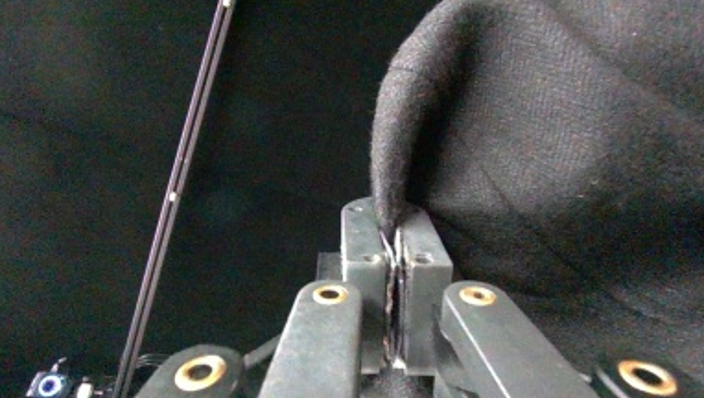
pixel (x=82, y=187) depth (from camera) = 105.7 cm
sensor-to-pixel (x=312, y=317) distance = 6.8 cm
pixel (x=271, y=128) depth from viewpoint = 115.4 cm
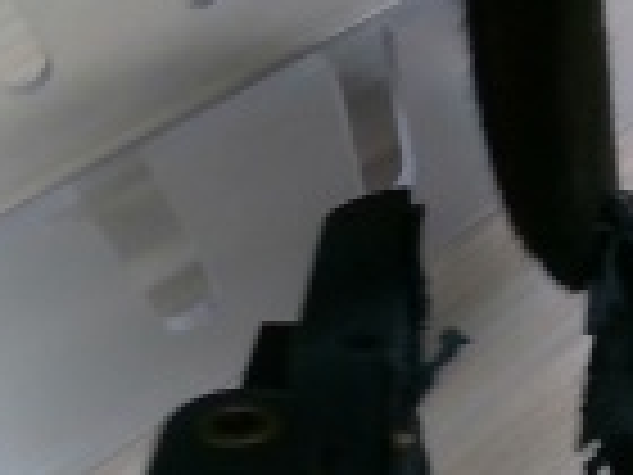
pixel (x=205, y=377) depth (from camera) = 18.0 cm
sensor-to-pixel (x=178, y=368) distance = 17.3 cm
pixel (x=436, y=83) depth from viewpoint = 16.0 cm
